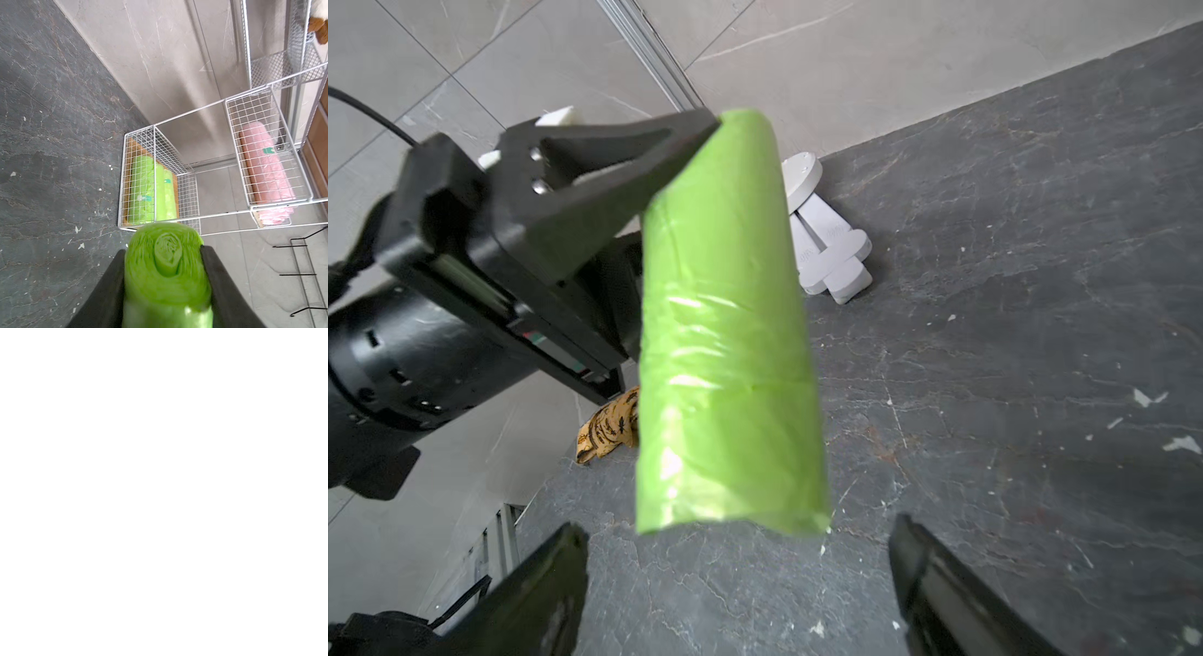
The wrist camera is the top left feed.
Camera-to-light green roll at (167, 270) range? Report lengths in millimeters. As far as I can tell, the light green roll at (167, 270) is 76 mm from the camera.
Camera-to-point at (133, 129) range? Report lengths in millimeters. As far as I can tell, the point at (133, 129) is 483 mm from the camera.
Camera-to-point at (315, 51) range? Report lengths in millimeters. As far as I can tell, the point at (315, 51) is 317 mm from the camera.
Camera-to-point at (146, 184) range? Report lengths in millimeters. As far as I can tell, the point at (146, 184) is 375 mm from the camera.
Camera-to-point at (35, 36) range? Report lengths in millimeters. As far as I can tell, the point at (35, 36) is 272 mm from the camera.
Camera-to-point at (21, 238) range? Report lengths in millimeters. As far as I can tell, the point at (21, 238) is 211 mm from the camera.
